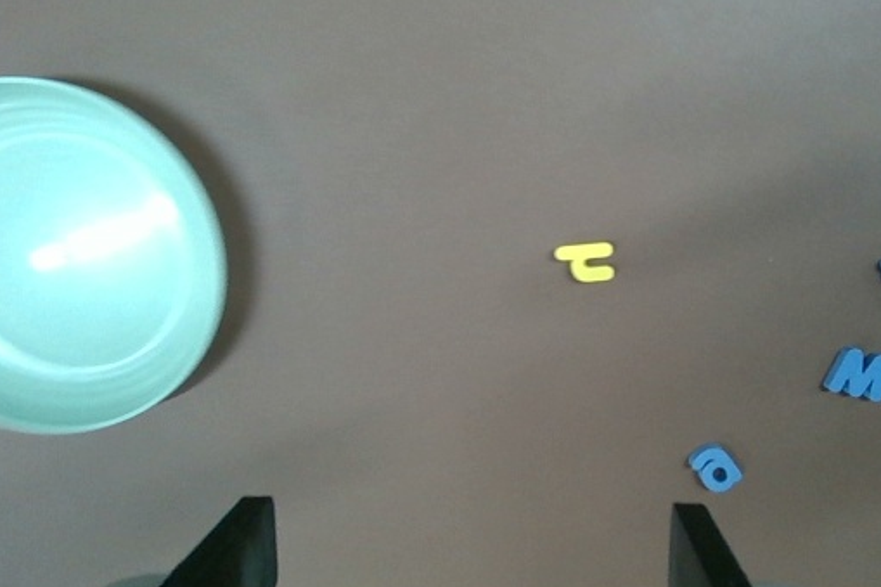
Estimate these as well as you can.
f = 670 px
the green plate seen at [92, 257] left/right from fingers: 237 mm to the left
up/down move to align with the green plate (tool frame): 56 mm up
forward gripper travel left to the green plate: 229 mm
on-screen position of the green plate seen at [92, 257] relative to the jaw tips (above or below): above
